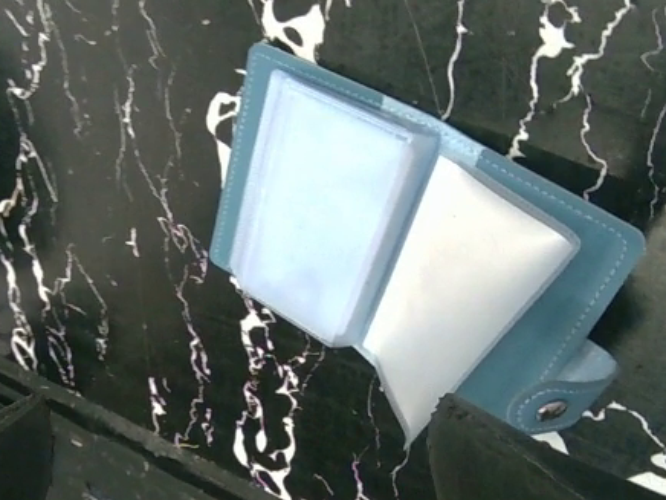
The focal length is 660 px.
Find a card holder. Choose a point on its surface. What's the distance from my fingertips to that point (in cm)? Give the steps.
Where the fingertips would meet: at (238, 407), depth ≈ 14.9 cm
Card holder: at (428, 257), depth ≈ 24.0 cm
Ahead = object depth − fingertip depth = 24.0 − 14.9 = 9.1 cm
Right of the fingertips ≈ 6.8 cm
Down from the fingertips ≈ -4.2 cm
Total distance = √(ahead² + right² + down²) = √(9.1² + 6.8² + (-4.2)²) = 12.1 cm
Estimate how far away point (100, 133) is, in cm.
33.8
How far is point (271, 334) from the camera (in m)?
0.33
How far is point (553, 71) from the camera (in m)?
0.20
